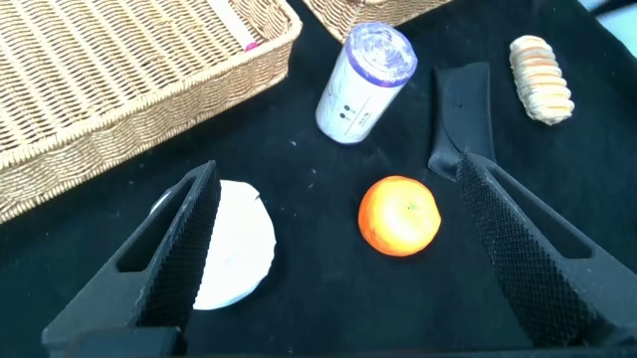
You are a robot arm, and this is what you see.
Q1. i need the depth for the surface at <183, 122>
A1. About 30 cm

Q2. How far is the surface at <171, 223> from where the picture was taken?
A2. About 9 cm

Q3. Say the depth of the surface at <549, 329>.
A3. About 8 cm

Q4. What depth does the camera see the surface at <405, 330> at?
A4. About 29 cm

Q5. What's the camera depth reading for the surface at <56, 123>?
A5. About 27 cm

Q6. Which is further into the scene, the surface at <126, 139> or the surface at <224, 46>?
A6. The surface at <224, 46>

